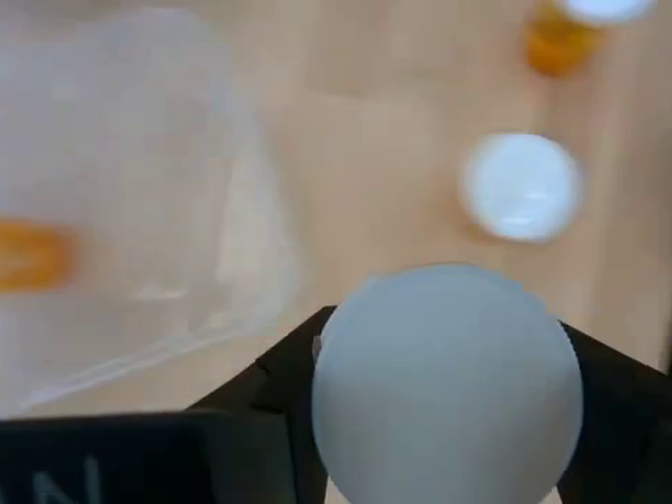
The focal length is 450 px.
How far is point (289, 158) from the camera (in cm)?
25.9
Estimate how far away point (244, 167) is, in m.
0.259
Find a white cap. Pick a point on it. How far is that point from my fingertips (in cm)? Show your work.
Where the fingertips would meet: at (435, 335), depth ~ 11.0 cm
White cap: at (521, 189), depth ~ 18.5 cm
Forward = object depth - fingertip depth = 18.5 - 11.0 = 7.5 cm
Right of the fingertips ~ 4.2 cm
Down from the fingertips ~ -4.6 cm
Distance = sqrt(forward**2 + right**2 + down**2) = sqrt(7.5**2 + 4.2**2 + (-4.6)**2) = 9.7 cm
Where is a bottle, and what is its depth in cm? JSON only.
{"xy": [571, 23], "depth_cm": 20.7}
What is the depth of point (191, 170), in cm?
25.9
